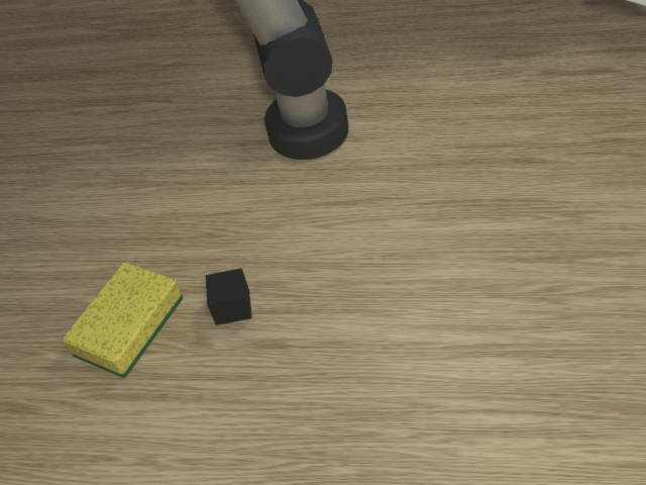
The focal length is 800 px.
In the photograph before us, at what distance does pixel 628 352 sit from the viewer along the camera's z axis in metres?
0.702

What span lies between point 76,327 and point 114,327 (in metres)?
0.039

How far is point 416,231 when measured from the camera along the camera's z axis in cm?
82.4

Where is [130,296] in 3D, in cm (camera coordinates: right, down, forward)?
(-18.7, 5.3, 78.0)

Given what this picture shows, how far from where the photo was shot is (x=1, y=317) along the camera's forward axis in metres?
0.825

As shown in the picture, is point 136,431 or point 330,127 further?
point 330,127

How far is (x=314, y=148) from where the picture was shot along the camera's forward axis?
0.899m

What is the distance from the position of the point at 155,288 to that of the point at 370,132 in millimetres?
316

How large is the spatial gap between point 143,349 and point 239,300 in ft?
0.346

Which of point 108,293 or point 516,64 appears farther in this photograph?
point 516,64

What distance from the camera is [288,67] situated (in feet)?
2.698

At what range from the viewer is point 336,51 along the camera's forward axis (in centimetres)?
104.3

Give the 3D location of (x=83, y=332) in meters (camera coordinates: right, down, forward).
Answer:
(-0.227, 0.086, 0.759)

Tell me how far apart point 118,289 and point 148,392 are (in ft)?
0.365

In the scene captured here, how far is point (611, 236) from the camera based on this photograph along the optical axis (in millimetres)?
786

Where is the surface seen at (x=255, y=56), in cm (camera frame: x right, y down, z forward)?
(-8.9, -24.7, 106.0)

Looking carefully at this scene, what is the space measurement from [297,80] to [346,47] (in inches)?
9.11

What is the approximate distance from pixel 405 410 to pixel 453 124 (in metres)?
0.370

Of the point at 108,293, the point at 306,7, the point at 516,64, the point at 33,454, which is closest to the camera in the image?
the point at 33,454

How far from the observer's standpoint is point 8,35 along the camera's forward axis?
1.175 metres

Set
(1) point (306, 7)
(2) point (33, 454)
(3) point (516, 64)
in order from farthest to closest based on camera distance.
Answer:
(3) point (516, 64)
(1) point (306, 7)
(2) point (33, 454)

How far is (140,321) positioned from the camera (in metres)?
0.759

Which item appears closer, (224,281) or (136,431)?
(136,431)
